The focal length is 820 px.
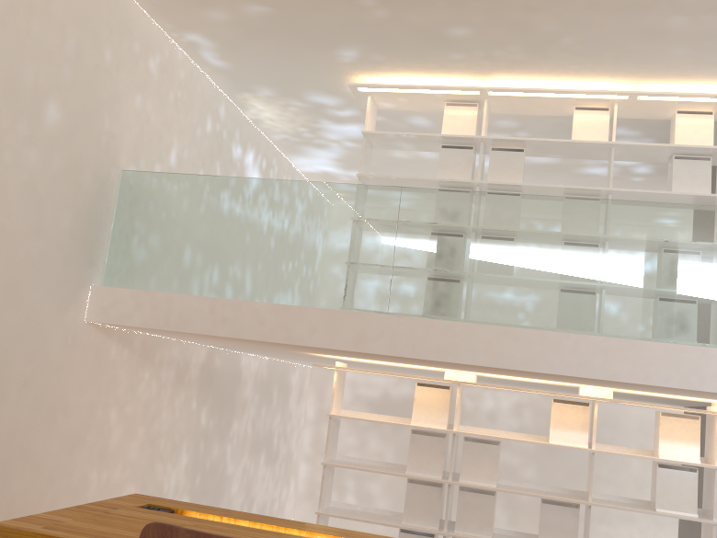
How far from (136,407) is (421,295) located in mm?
2325

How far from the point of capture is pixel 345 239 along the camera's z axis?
479cm

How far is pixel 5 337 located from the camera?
4197 millimetres

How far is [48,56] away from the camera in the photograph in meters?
4.32

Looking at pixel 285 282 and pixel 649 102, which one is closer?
pixel 285 282

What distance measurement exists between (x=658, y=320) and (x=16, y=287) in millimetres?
3388

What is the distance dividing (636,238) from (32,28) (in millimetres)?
3393

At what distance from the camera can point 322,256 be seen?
4.80 meters

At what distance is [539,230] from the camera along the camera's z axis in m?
4.57

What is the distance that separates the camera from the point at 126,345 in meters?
5.46

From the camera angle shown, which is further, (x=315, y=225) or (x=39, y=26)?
(x=315, y=225)

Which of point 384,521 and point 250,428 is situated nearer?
point 384,521

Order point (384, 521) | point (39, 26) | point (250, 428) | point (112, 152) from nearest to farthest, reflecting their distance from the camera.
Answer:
point (39, 26) < point (112, 152) < point (384, 521) < point (250, 428)

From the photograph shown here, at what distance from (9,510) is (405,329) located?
2.35 meters

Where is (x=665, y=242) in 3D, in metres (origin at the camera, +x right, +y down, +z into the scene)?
(1.65, -0.14, 4.42)

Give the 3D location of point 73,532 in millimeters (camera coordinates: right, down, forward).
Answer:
(-703, 649, 2014)

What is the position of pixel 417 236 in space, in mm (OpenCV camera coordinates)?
(340, -186, 4703)

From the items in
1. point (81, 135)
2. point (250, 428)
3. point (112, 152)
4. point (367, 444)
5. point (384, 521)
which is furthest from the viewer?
point (367, 444)

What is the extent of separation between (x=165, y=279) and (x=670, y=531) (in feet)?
21.8

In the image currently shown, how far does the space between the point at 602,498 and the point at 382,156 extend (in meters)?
3.84

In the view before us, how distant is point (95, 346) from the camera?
5.07 metres

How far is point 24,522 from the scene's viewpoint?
2.05 m

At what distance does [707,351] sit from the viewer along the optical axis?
4189 mm
